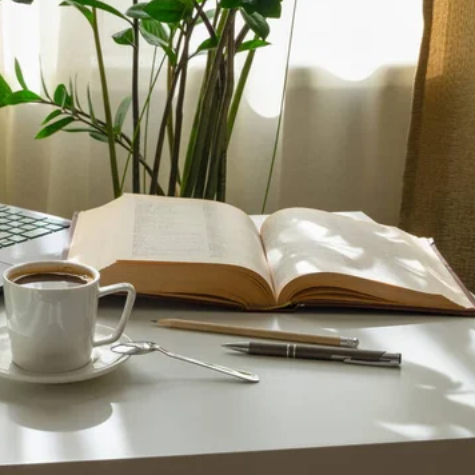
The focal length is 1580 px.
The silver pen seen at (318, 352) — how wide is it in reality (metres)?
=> 0.01
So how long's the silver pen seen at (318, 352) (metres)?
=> 0.14
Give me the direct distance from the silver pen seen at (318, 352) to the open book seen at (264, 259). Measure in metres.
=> 0.19
